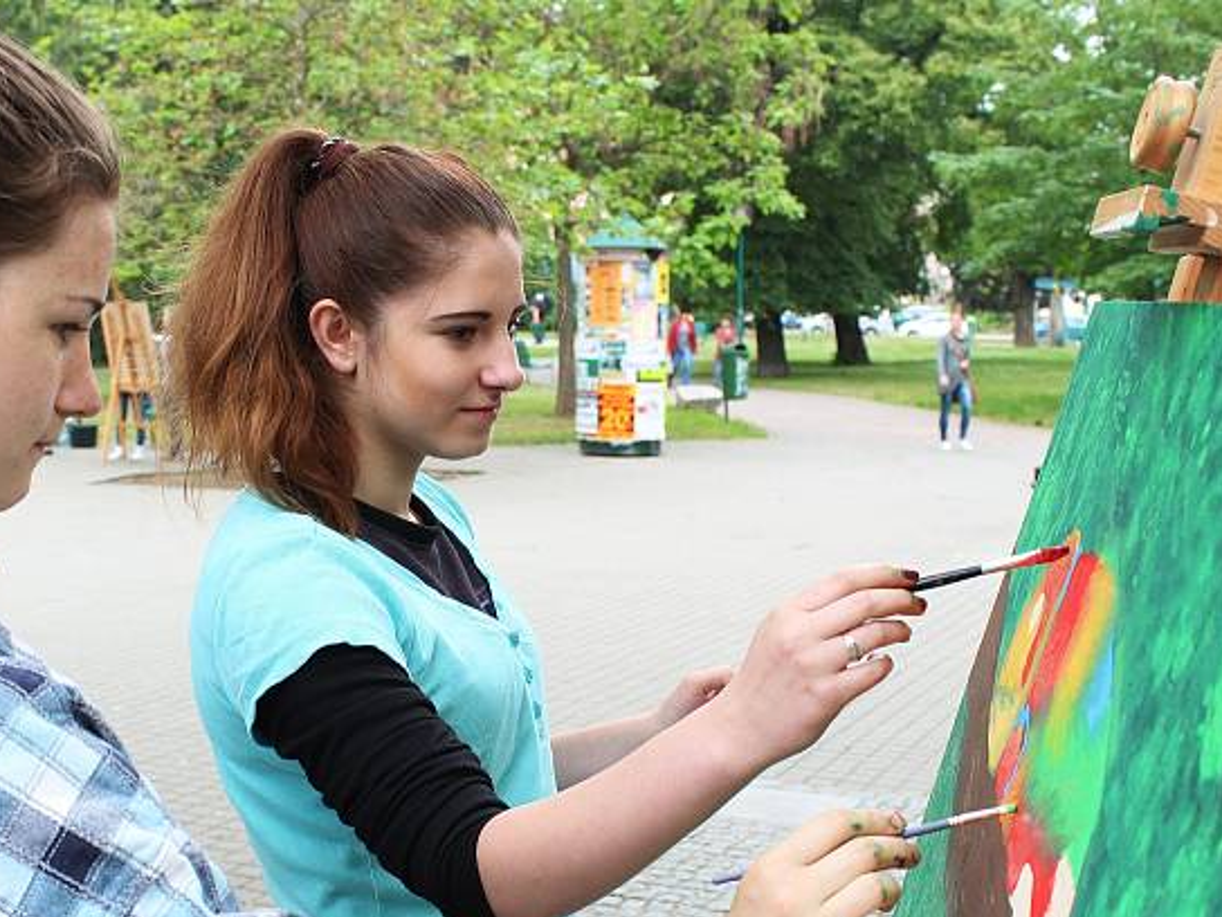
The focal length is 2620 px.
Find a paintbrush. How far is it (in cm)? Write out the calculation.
Position in the image: (915, 830)
Endpoints: (713, 879), (1016, 805)
Apparent span = sqrt((1016 - 713)^2 + (879 - 805)^2) = 312 px
True span ≈ 18.9 cm
Depth = focal length * true span / apparent span = 2620 * 18.9 / 312 = 158.7 cm
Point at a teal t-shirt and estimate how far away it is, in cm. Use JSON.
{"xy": [445, 659], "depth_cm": 183.2}
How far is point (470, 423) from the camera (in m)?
1.98
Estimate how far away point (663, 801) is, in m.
1.62
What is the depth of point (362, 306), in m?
1.95
